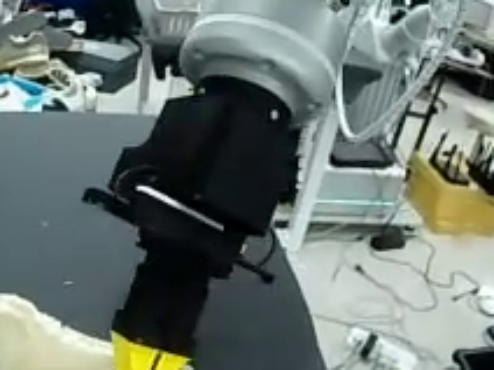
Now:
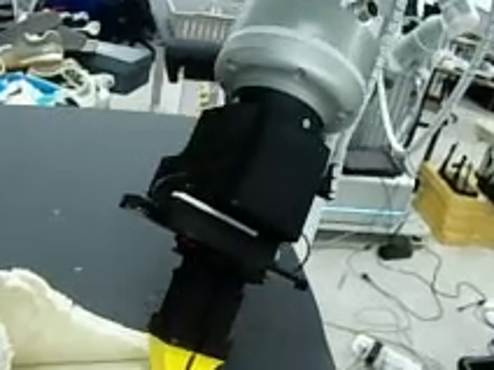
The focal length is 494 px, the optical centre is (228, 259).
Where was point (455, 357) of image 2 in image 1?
[450, 348]
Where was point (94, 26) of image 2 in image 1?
[80, 25]
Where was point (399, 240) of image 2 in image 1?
[391, 231]
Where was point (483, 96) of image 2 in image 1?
[472, 83]
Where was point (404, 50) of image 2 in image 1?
[392, 40]
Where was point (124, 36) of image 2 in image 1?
[110, 32]
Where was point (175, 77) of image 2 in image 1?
[163, 75]
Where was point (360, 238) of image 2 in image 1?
[351, 229]
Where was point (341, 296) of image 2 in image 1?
[334, 289]
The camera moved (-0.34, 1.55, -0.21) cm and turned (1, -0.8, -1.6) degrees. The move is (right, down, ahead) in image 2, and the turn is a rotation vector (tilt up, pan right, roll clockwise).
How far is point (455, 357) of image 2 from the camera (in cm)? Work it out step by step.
In image 1: (450, 348)
Lens distortion: too large to triangulate
Estimated depth: about 157.0 cm
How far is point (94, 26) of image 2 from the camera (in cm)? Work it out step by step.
In image 1: (80, 25)
Lens distortion: too large to triangulate
Estimated depth: about 136.9 cm
